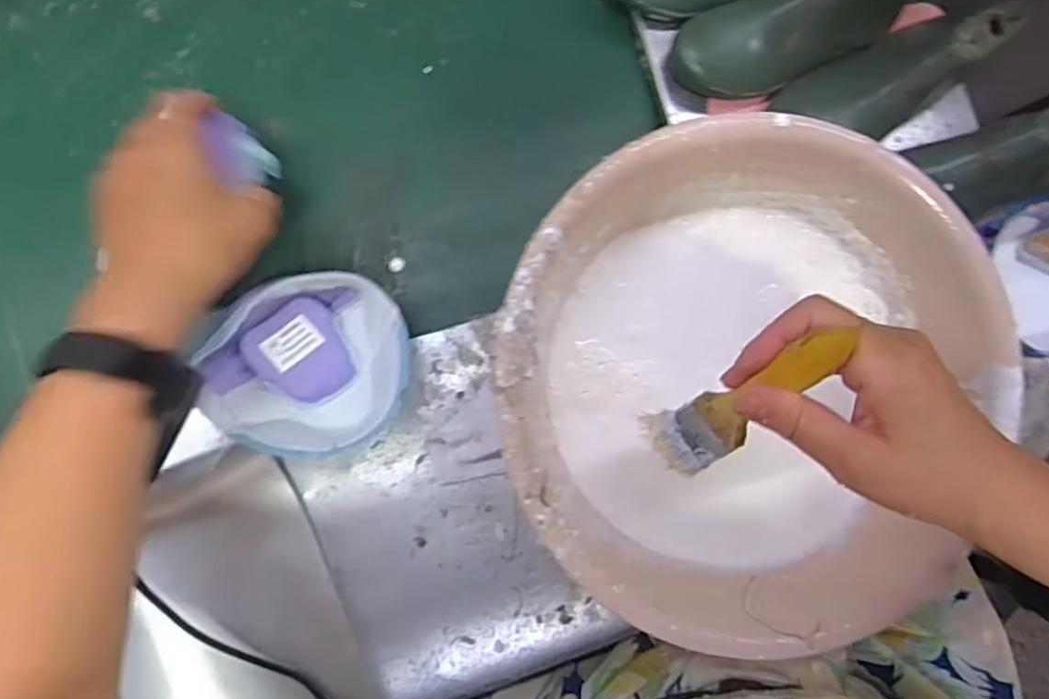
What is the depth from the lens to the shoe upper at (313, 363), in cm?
45.7
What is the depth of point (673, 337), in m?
0.38
